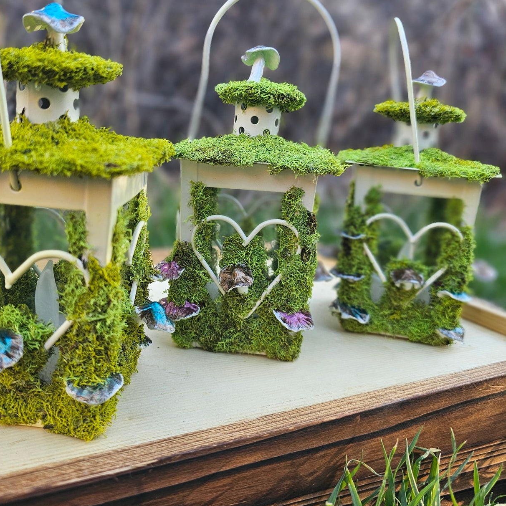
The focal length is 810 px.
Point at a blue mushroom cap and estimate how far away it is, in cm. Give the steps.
Pixel: (52, 20)
Opposite edges: (22, 18), (84, 21)
Apparent size = sqrt((84 - 22)^2 + (21 - 18)^2) = 62 px
True size: about 2.4 cm
Distance from the camera = focal length * true size / apparent size = 810 * 2.4 / 62 = 31.4 cm
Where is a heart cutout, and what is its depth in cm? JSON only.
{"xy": [6, 270], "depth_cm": 31.0}
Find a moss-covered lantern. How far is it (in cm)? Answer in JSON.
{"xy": [241, 259], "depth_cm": 37.6}
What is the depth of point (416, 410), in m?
0.353
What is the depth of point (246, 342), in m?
0.386
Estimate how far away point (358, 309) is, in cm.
41.2
